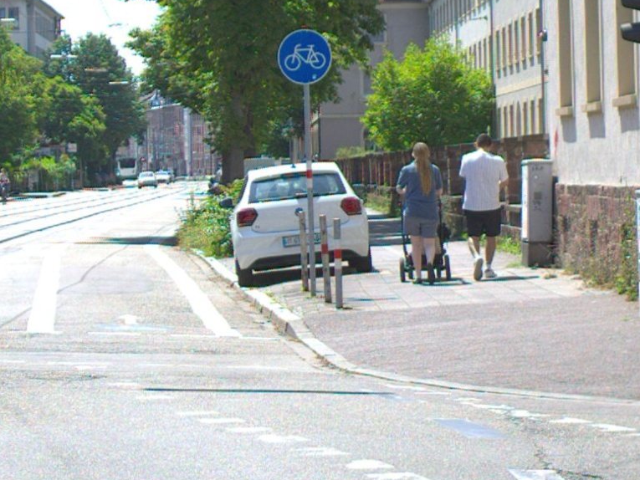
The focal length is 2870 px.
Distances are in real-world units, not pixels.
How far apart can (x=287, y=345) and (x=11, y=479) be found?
38.5 feet

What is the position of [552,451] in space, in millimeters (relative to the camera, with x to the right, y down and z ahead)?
(1233, 1118, 15271)

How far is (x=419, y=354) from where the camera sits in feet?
77.2

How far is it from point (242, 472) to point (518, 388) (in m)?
6.46

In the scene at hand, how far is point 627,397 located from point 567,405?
0.98 metres

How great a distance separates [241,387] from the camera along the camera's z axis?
65.5 ft

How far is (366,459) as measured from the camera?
14.7m

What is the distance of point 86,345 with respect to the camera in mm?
24331

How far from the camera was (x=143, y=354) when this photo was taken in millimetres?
23536

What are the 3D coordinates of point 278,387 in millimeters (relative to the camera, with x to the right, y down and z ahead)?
(-296, 1031, 20132)

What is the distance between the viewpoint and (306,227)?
3555 cm

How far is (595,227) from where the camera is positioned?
105 ft

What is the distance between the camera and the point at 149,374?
69.7 ft

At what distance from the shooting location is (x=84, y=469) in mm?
14116

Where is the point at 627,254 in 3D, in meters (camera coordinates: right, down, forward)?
(3.14, 0.15, 29.45)
